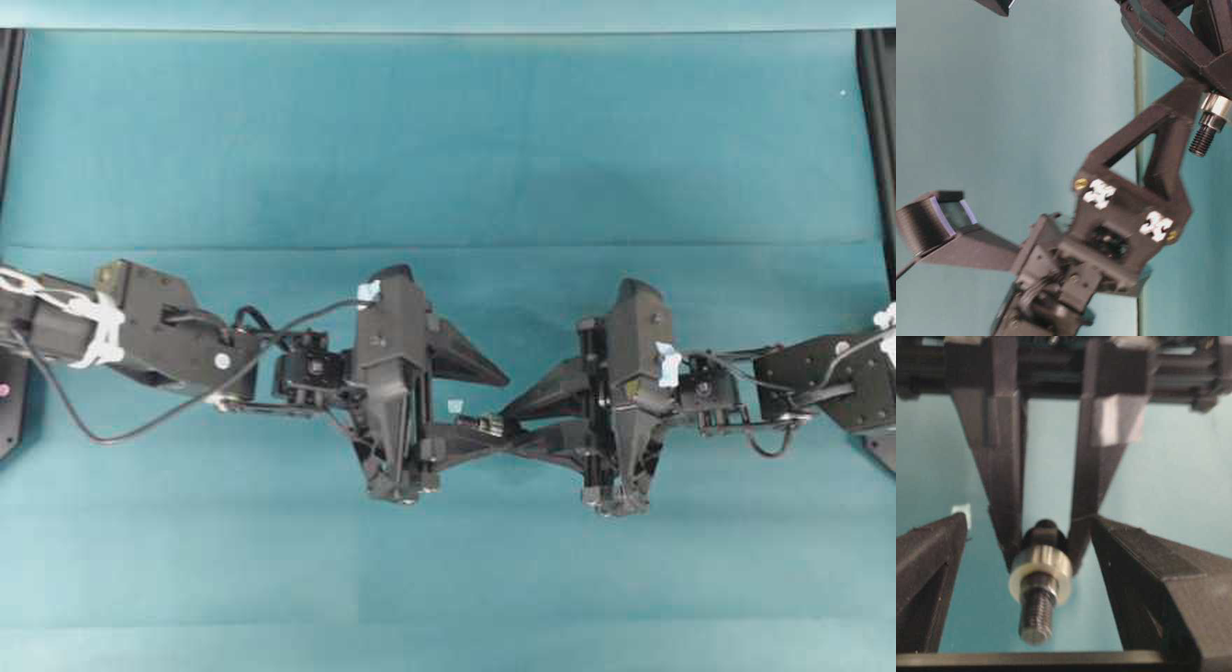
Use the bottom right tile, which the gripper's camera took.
Operator: Please tell me the depth of the spot at pixel (x=1160, y=563) as seen from the camera.
(a) 94 mm
(b) 167 mm
Robot: (a) 94 mm
Operator: Would you say the shaft at (x=1037, y=612) sits under 210 mm away from the camera?
(a) No
(b) Yes
Robot: (b) Yes
Operator: I wonder if the washer at (x=1042, y=568) is further away from the camera than the spot at pixel (x=937, y=579).
(a) No
(b) Yes
Robot: (b) Yes
Operator: For the spot at pixel (x=1166, y=607) and the spot at pixel (x=1042, y=368), which is farther from the camera?
(a) the spot at pixel (x=1042, y=368)
(b) the spot at pixel (x=1166, y=607)
Robot: (a) the spot at pixel (x=1042, y=368)
Operator: Where along the depth axis is the spot at pixel (x=1138, y=575), counting from the camera?
(a) 144 mm
(b) 99 mm
(c) 209 mm
Robot: (b) 99 mm
Operator: Tell me how far it is between the spot at pixel (x=1160, y=563) and the shaft at (x=1037, y=612).
(a) 121 mm
(b) 76 mm
Robot: (b) 76 mm
